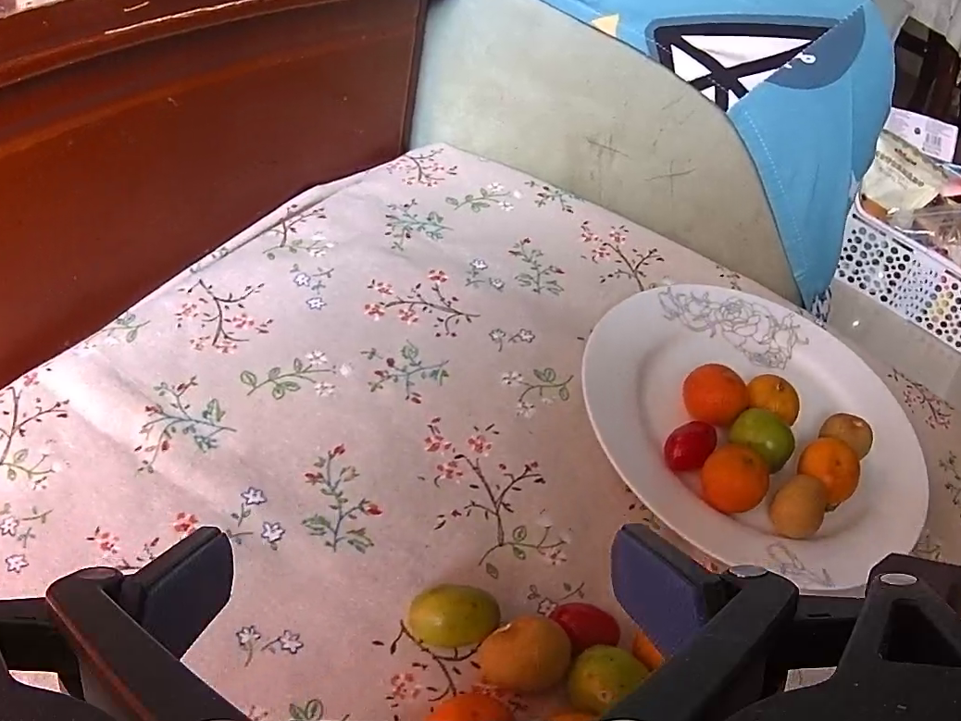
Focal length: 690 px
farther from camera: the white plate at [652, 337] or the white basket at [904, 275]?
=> The white basket, by depth.
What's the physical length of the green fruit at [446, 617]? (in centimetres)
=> I make the green fruit at [446, 617] about 3.2 cm.
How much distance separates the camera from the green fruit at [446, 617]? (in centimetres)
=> 22.4 cm or so.
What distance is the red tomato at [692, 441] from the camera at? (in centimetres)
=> Roughly 29.1 cm from the viewpoint.
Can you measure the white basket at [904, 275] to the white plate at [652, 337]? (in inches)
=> approx 41.2 in
